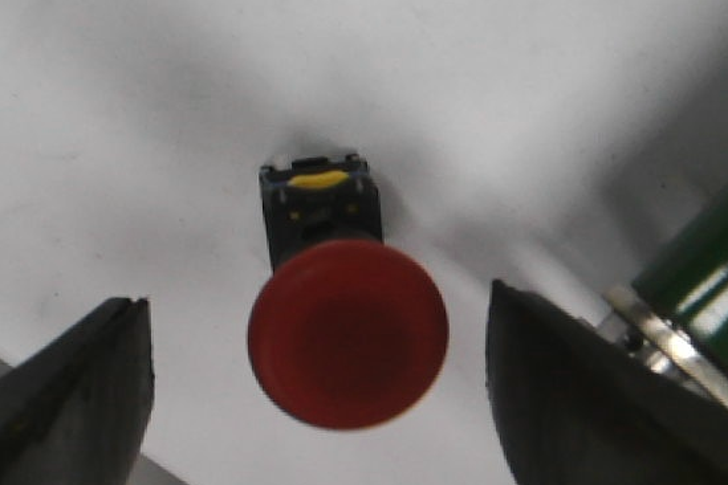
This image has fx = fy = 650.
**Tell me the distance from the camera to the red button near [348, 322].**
12.2 centimetres.

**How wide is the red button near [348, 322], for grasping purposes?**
3.8 centimetres.

